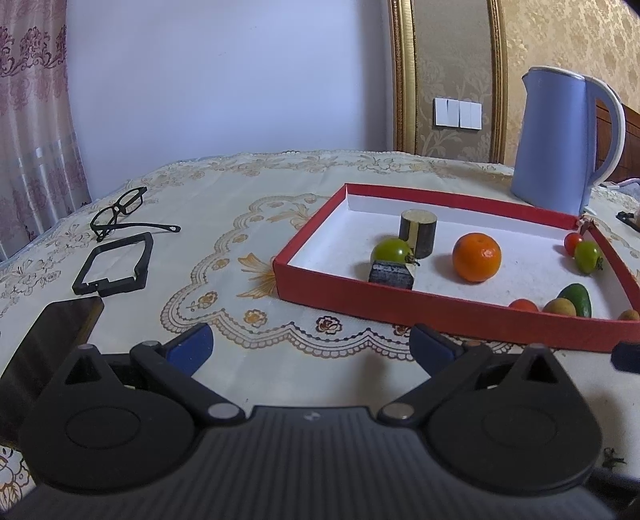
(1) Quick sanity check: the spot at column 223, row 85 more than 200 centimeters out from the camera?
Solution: No.
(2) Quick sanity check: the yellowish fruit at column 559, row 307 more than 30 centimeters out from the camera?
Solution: No.
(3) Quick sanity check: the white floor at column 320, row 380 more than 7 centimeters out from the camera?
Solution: Yes.
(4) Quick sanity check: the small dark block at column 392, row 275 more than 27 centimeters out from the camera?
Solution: No.
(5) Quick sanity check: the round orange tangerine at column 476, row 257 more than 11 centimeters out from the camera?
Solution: Yes.
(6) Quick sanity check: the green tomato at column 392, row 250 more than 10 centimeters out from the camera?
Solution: Yes.
